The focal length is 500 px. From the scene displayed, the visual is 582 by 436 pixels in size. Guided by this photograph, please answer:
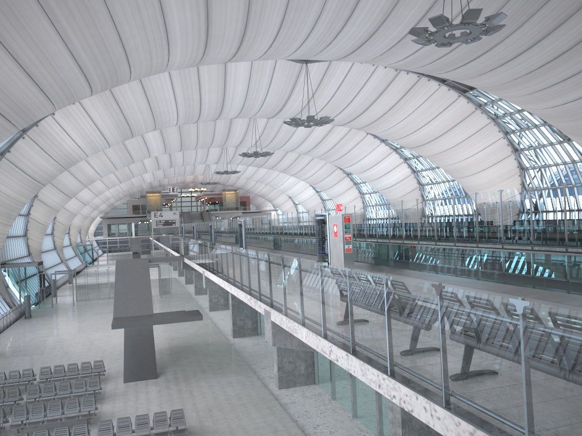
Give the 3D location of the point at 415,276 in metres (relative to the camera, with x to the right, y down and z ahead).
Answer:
(3.31, 1.55, 13.43)

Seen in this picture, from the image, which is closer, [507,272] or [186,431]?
[507,272]

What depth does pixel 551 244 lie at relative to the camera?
11.0 m

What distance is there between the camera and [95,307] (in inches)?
1709

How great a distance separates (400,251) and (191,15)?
15.8m

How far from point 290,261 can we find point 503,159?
47.0 metres

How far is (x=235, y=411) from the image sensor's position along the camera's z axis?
17.8 m

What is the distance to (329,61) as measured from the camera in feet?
133

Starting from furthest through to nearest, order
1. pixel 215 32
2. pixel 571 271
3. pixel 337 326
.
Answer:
1. pixel 215 32
2. pixel 571 271
3. pixel 337 326

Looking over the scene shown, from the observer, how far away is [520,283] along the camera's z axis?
390 inches

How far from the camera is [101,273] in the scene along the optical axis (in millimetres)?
45972

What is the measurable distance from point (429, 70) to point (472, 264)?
86.9 ft

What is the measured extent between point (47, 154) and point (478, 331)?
40509 millimetres

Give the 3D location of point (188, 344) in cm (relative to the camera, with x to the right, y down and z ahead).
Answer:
(-575, 712, 2839)

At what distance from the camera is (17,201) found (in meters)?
40.0

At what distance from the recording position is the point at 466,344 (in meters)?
3.97

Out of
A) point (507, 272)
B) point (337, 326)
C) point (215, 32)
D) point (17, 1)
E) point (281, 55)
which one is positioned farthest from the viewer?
point (281, 55)

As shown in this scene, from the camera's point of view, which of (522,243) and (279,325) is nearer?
(279,325)

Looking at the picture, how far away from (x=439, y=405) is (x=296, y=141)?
201ft

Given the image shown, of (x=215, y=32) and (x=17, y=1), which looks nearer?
(x=17, y=1)

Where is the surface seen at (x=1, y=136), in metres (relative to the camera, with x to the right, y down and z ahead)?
(-14.16, -3.99, 24.65)

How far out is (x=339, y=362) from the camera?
21.6 feet

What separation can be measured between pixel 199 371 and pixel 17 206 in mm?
26156
